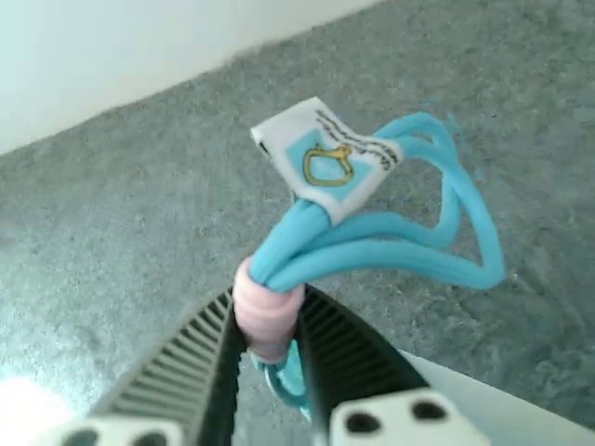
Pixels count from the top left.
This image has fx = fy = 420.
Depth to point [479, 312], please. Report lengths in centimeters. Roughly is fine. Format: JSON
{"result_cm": 29}
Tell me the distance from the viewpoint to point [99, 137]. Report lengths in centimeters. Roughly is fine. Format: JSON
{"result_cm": 42}
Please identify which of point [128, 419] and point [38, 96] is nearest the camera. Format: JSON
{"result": "point [128, 419]"}
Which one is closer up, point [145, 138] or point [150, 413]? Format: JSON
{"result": "point [150, 413]"}
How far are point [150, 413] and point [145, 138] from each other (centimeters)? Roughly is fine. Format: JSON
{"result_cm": 36}
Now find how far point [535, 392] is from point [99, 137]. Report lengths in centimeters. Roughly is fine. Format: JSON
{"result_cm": 43}
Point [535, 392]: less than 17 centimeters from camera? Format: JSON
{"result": false}
